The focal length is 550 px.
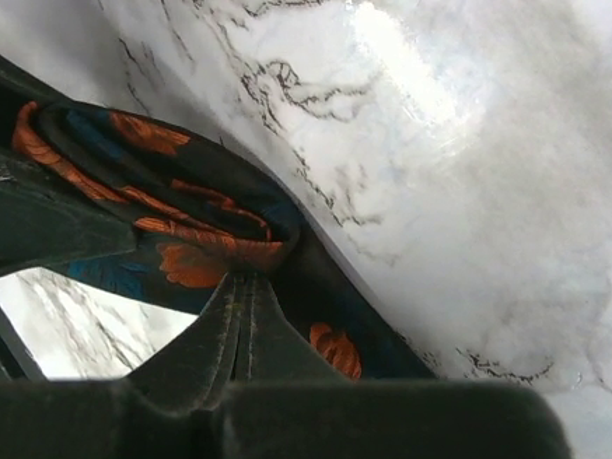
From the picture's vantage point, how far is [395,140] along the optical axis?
130 mm

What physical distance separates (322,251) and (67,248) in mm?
65

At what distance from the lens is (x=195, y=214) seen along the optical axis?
134 mm

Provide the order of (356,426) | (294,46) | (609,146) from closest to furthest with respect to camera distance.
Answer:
(356,426) < (609,146) < (294,46)

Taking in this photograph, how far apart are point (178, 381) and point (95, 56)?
12.8cm

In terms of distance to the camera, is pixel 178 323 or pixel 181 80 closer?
pixel 181 80

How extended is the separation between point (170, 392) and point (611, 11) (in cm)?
9.9

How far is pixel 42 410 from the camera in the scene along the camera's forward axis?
0.106 feet

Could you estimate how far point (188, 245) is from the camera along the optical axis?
137mm

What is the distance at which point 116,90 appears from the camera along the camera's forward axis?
6.65 inches

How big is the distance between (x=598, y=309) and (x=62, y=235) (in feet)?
0.392

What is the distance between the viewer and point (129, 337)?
0.212m

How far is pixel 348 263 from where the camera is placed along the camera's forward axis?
149 millimetres

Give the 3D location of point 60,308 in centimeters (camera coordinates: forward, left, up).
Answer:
(23.1, 10.6, -3.4)

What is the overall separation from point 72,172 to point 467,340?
0.102m

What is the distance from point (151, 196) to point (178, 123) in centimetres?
3.9

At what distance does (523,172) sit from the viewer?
0.389ft

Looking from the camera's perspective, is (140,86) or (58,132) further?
(140,86)

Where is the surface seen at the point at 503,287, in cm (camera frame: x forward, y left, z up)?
(13.0, -4.5, -1.3)

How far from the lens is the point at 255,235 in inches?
5.59

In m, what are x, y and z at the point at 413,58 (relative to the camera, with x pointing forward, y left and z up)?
(0.121, -0.023, 0.038)

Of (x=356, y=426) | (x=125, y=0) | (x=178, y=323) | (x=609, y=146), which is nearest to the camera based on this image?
(x=356, y=426)
